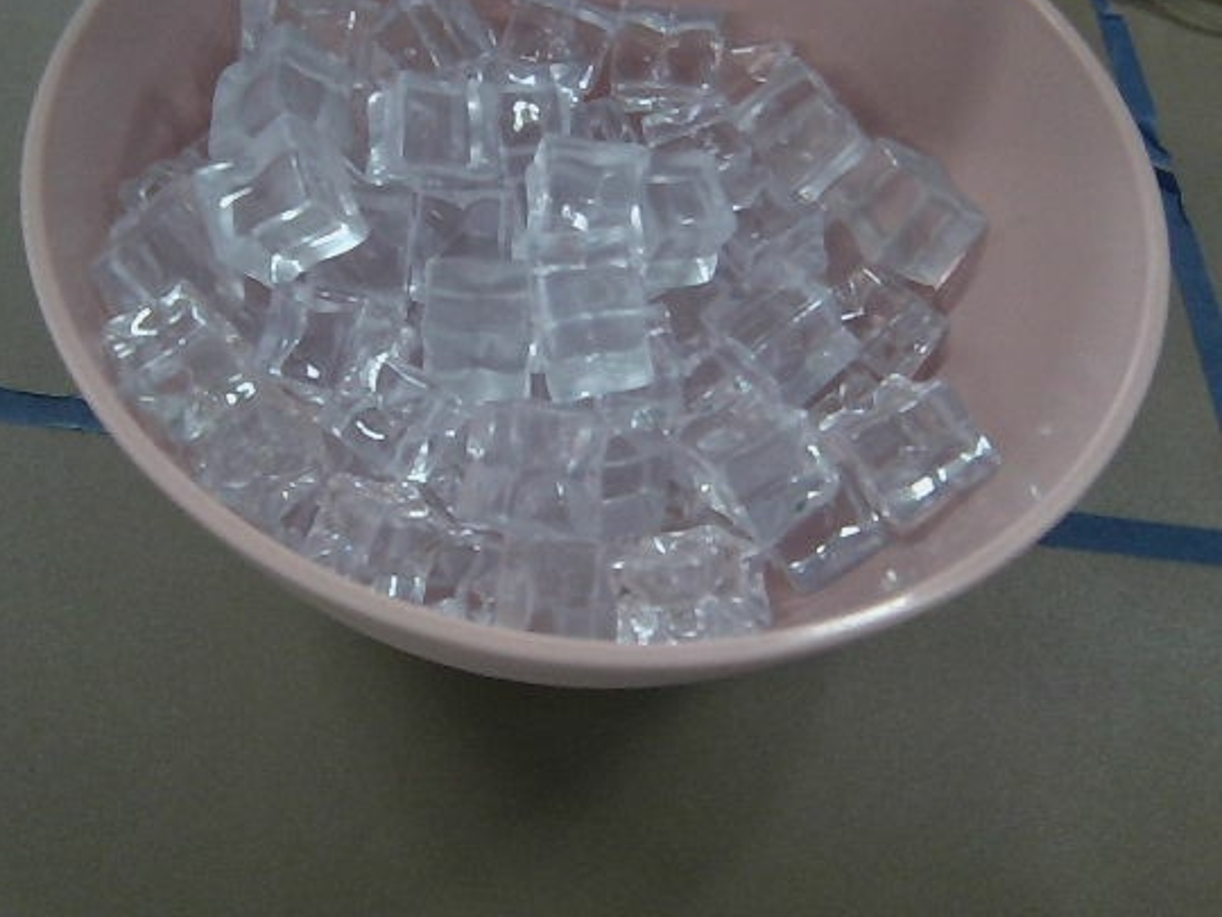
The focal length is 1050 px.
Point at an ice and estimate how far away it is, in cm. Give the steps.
Pixel: (279, 204)
Edges: (214, 236), (343, 167)
Span in pixels = sqrt((343 - 214)^2 + (236 - 167)^2) = 146 px
Actual span: about 3.0 cm
Distance from the camera = focal length * actual span / span in pixels = 1050 * 3.0 / 146 = 21.6 cm
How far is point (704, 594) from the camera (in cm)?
18.5
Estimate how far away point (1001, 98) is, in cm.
22.6
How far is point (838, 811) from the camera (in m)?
0.224
